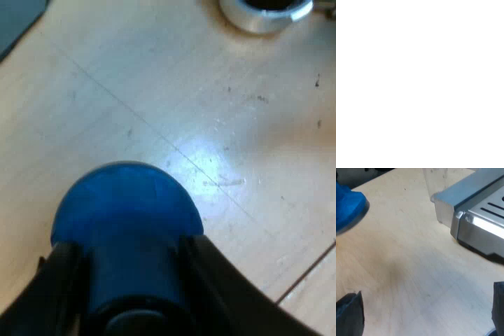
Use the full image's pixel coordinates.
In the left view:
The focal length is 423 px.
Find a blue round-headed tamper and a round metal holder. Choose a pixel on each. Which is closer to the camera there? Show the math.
Blue round-headed tamper: at (127, 211), depth ≈ 12.5 cm
Round metal holder: at (266, 14), depth ≈ 25.1 cm
Comparison: 12.5 < 25.1
Closer: blue round-headed tamper
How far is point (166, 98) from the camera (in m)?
0.289
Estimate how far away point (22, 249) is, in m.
0.285
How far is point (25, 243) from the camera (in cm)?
28.5
